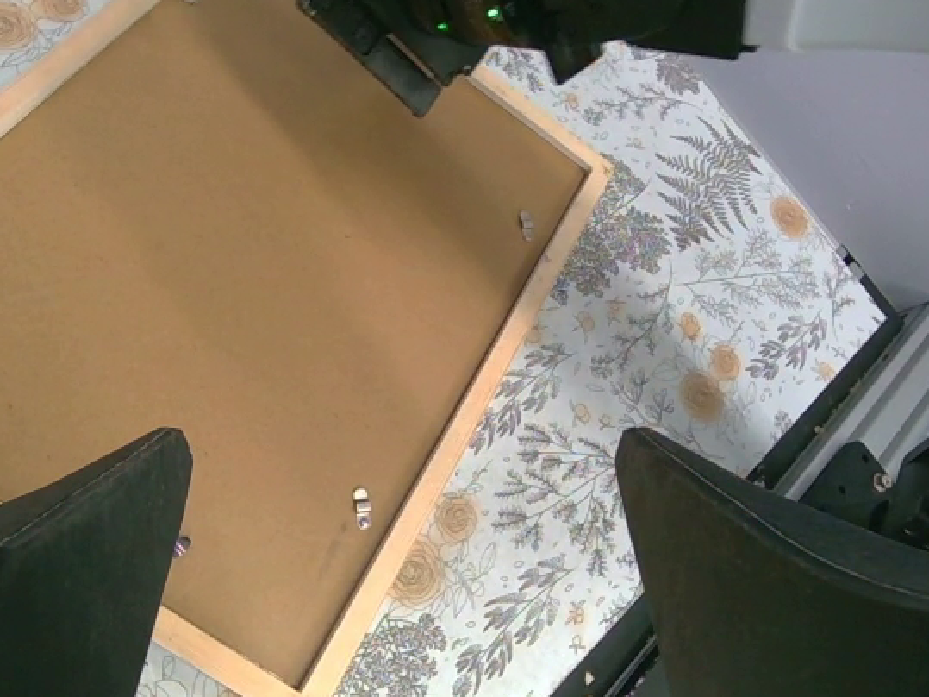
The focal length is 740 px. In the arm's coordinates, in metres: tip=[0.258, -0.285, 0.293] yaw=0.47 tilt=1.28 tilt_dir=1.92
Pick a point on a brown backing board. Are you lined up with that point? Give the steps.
Brown backing board: pixel (243, 273)
Going straight down, the gripper lands at: (223, 564)
Gap right in the picture: about -0.004 m
Gap up in the picture: about 0.168 m
Picture right, in the arm's axes = (cos(yaw), sin(yaw)) = (cos(0.47), sin(0.47)) = (0.892, 0.453)
Picture up, in the arm's axes = (-sin(yaw), cos(yaw)) = (-0.453, 0.892)
Move = gap right * picture right + gap up * picture up = -0.004 * (0.892, 0.453) + 0.168 * (-0.453, 0.892) = (-0.080, 0.148) m
Goal = tip + move = (0.258, -0.285) + (-0.080, 0.148) = (0.178, -0.137) m
Distance to move = sqrt((-0.080)^2 + 0.148^2) = 0.168 m
Lined up (within 0.02 m)? 0.168 >= 0.02, so no
